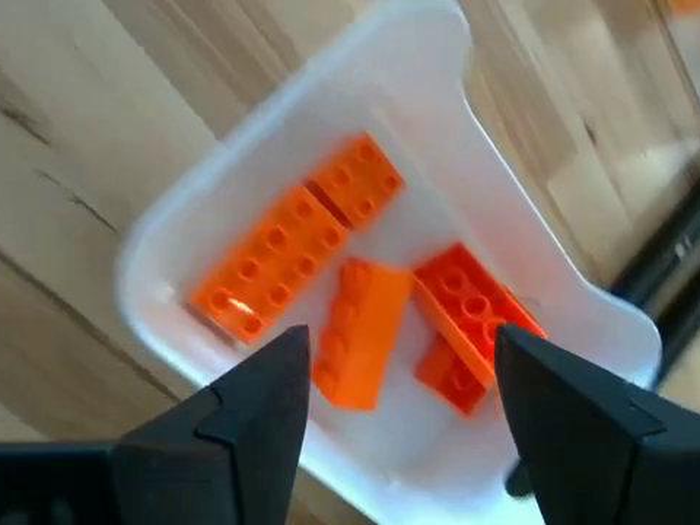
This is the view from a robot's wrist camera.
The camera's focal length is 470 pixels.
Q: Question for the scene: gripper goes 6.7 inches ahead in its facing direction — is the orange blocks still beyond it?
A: no
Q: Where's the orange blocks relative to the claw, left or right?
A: left
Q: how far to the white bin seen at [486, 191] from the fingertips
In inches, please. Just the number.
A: 6.0
